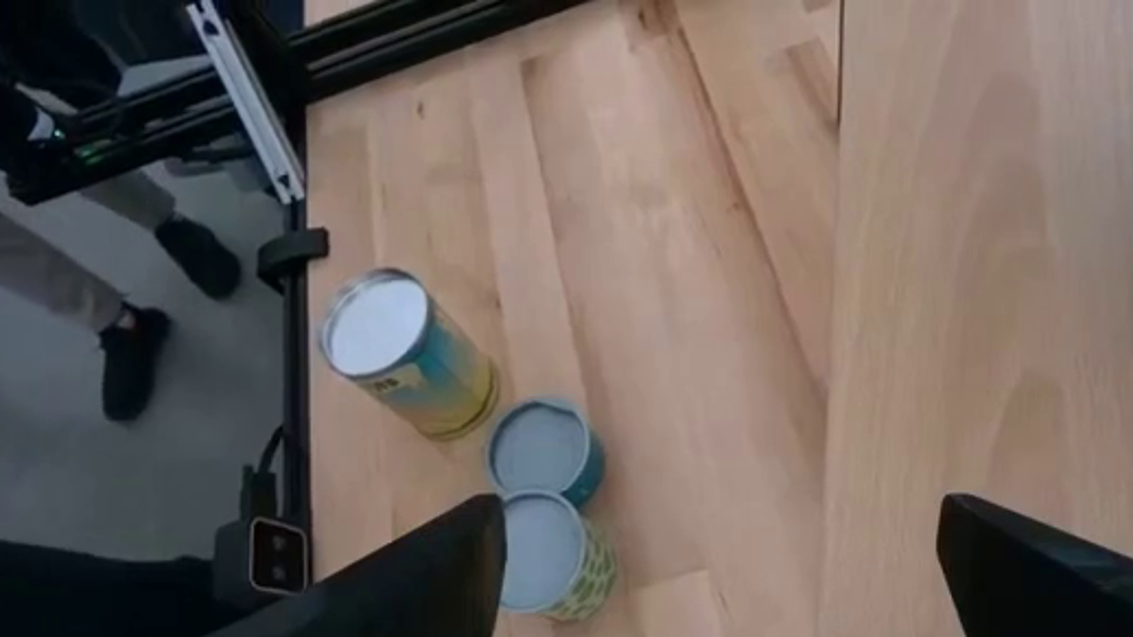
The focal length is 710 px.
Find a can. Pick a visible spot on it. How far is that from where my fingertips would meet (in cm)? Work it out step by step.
Where the fingertips would meet: pixel (735, 519), depth ≈ 10.9 cm
Can: pixel (396, 346), depth ≈ 38.0 cm
Forward = object depth - fingertip depth = 38.0 - 10.9 = 27.1 cm
Right of the fingertips ≈ -15.6 cm
Down from the fingertips ≈ -4.6 cm
Distance = √(forward² + right² + down²) = √(27.1² + (-15.6)² + (-4.6)²) = 31.6 cm
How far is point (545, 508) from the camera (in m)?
0.371
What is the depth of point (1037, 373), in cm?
25.4
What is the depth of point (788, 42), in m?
0.538
